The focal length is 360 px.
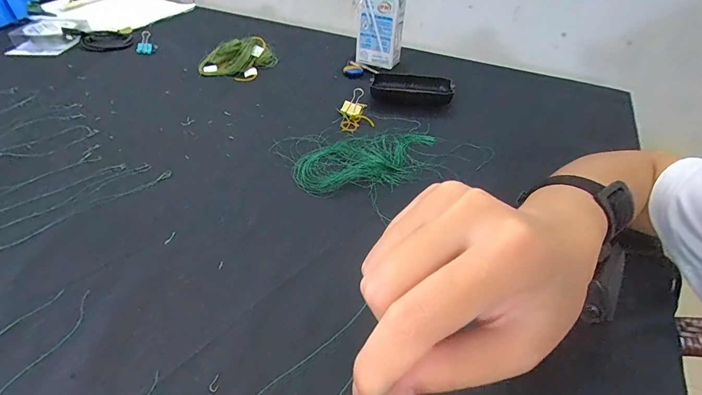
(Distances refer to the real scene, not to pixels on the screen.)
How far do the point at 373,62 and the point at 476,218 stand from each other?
49.3 cm

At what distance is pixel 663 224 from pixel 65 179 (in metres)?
0.531

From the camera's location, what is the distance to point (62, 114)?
1.459 feet

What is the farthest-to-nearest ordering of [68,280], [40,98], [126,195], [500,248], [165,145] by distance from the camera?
[40,98] → [165,145] → [126,195] → [68,280] → [500,248]

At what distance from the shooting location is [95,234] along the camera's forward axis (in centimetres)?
31.0

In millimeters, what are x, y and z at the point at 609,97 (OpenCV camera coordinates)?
(373, -145, 513)

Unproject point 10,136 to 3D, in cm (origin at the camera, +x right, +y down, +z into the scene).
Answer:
(-38.7, -7.0, 40.5)

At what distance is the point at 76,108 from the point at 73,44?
22.3cm

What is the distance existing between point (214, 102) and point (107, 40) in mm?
305

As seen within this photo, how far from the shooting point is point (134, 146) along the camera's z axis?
40.6 cm

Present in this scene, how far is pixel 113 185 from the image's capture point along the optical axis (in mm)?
355

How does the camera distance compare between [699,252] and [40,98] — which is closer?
[699,252]

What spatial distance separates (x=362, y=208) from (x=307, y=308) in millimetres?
113

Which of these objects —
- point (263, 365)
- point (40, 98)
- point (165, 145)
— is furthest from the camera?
point (40, 98)

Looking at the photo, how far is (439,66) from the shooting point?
0.579 m

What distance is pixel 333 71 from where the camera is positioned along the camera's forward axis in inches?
21.39

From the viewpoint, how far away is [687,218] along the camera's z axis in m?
0.245

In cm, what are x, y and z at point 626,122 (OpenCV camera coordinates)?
(41.9, -11.4, 54.3)

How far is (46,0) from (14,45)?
0.258 m

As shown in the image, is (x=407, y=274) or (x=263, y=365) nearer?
(x=407, y=274)

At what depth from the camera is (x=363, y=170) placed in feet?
1.223

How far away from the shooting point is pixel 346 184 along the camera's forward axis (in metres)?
0.363

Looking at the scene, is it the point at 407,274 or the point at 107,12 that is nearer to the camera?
the point at 407,274
